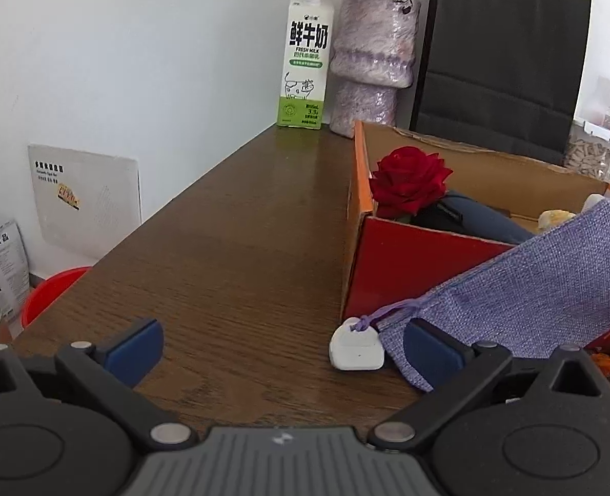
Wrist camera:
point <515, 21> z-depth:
44 cm.
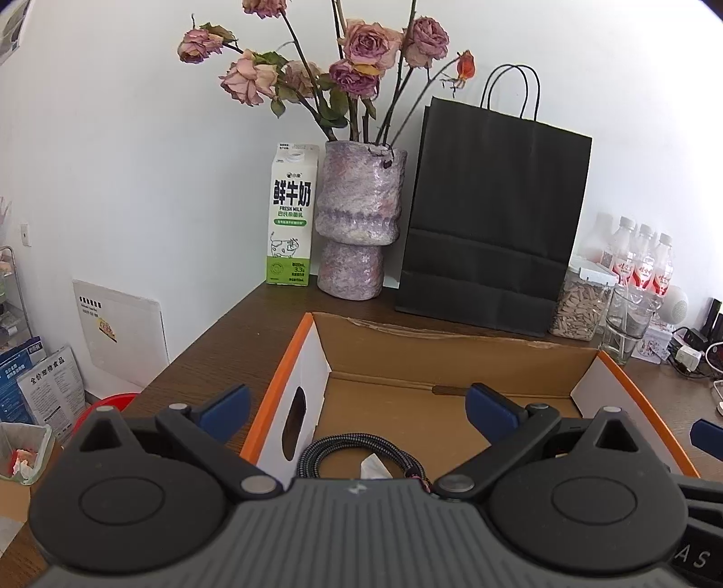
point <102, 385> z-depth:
98 cm.
